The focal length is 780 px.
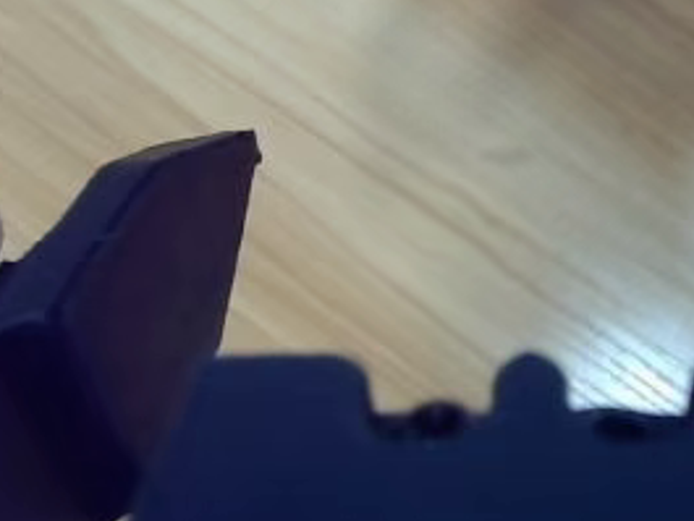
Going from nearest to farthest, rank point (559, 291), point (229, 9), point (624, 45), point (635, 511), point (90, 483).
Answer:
point (635, 511) → point (90, 483) → point (624, 45) → point (559, 291) → point (229, 9)

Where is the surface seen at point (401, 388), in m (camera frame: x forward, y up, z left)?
(0.244, -0.039, -0.017)

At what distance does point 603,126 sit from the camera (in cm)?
20.3

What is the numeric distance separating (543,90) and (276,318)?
109mm

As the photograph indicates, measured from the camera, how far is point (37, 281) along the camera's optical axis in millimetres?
85

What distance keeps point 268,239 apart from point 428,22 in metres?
0.083

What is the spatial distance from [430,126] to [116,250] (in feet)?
0.477

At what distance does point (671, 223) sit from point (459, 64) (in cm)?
7.5

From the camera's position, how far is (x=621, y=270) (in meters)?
0.209

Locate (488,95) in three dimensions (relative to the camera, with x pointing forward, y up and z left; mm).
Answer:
(215, 46, -39)

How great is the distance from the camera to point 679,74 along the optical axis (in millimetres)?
192

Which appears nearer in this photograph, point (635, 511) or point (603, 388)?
point (635, 511)

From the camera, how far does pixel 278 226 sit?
0.818 ft

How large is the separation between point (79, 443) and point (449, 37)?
16.1cm

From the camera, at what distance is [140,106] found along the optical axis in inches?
10.25

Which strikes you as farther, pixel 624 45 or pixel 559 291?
pixel 559 291

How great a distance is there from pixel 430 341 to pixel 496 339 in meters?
0.020

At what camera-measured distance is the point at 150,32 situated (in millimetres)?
254

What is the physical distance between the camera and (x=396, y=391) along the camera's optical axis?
0.245 meters

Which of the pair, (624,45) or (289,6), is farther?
(289,6)

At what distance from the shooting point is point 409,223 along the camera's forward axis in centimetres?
23.2

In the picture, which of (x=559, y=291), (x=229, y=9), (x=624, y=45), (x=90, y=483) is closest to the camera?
(x=90, y=483)

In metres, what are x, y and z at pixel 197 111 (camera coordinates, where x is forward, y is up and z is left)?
(0.253, 0.046, 0.045)
